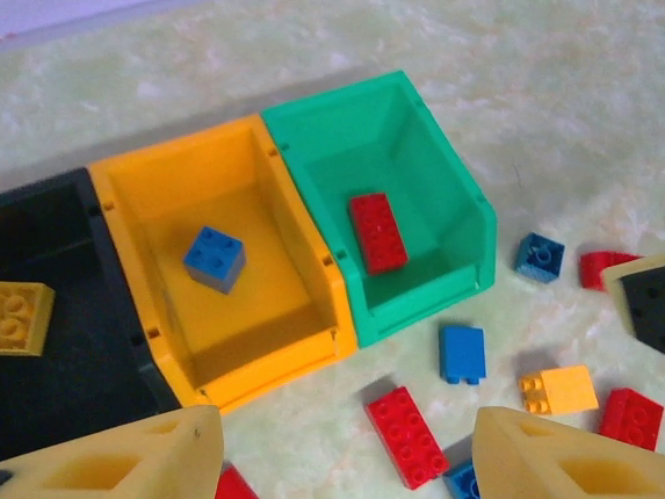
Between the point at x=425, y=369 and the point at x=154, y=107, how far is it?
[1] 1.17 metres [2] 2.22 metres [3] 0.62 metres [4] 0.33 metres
4

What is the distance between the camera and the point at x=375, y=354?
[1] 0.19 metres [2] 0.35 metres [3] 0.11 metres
2

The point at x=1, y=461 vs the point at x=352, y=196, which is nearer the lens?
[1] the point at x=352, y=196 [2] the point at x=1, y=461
2

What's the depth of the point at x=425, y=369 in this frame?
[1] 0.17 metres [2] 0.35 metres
2

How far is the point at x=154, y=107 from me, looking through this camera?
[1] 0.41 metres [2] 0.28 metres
1

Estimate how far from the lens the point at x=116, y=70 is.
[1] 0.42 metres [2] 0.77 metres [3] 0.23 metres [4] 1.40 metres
1

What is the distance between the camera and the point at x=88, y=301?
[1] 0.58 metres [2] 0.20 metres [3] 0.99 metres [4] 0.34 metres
4

